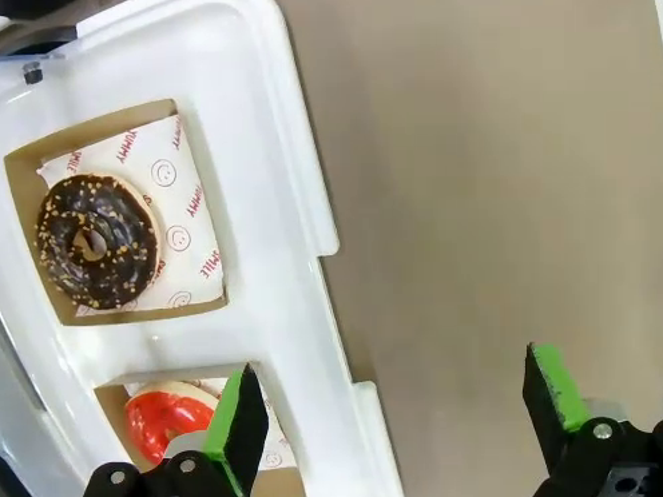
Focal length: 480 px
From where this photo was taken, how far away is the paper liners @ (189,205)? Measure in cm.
about 30.7 cm
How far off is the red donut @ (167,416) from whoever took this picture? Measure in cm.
about 33.4 cm
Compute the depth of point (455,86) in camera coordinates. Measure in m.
about 0.274 m
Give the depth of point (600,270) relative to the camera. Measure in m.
about 0.308 m
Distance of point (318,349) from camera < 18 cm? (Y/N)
N
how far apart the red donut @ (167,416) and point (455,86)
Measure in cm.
about 30.3 cm
